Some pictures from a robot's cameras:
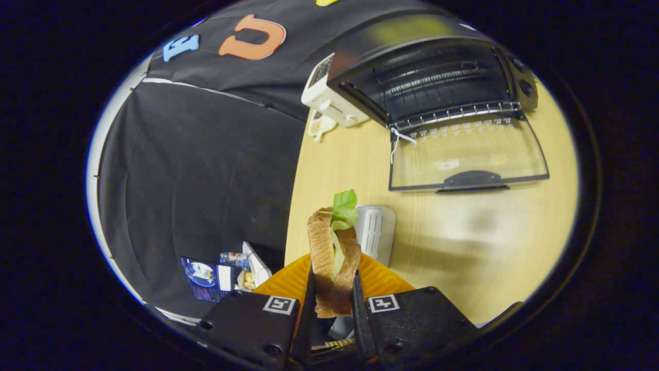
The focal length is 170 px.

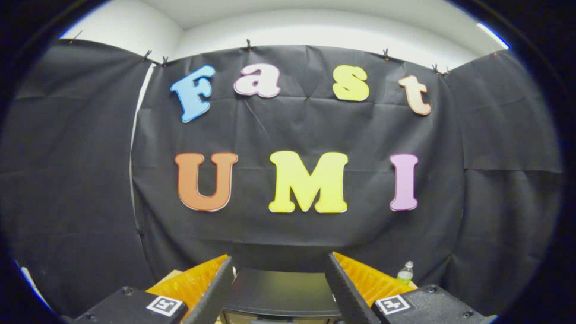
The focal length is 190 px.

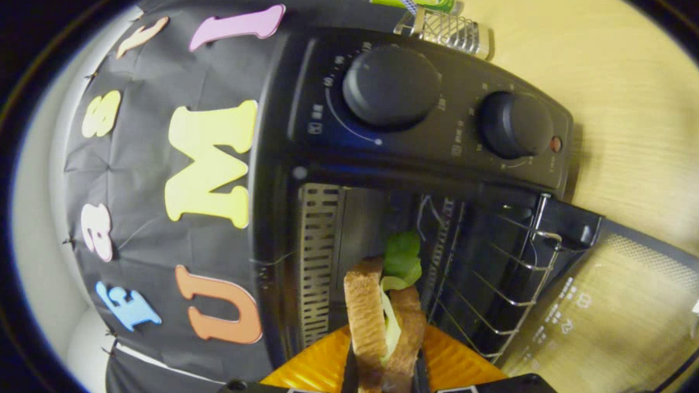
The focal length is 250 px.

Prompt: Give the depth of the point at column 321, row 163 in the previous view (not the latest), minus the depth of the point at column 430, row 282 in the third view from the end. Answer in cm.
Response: 63 centimeters

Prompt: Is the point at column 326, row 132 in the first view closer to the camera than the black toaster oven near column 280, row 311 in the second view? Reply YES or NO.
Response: NO

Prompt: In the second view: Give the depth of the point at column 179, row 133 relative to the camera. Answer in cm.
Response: around 84 centimeters

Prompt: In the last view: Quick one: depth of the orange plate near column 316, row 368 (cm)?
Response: around 8 centimeters

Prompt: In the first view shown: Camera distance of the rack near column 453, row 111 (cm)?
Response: around 18 centimeters

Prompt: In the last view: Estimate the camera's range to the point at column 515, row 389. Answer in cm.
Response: around 4 centimeters

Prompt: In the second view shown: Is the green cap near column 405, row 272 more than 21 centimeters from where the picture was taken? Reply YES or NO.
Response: YES

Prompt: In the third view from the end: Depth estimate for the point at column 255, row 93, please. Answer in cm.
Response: around 62 centimeters

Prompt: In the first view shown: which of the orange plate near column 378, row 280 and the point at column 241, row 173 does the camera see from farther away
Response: the point at column 241, row 173

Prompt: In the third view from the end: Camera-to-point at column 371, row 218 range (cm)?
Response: around 24 centimeters

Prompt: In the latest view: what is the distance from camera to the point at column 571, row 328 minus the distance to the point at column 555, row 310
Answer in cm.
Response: around -2 centimeters

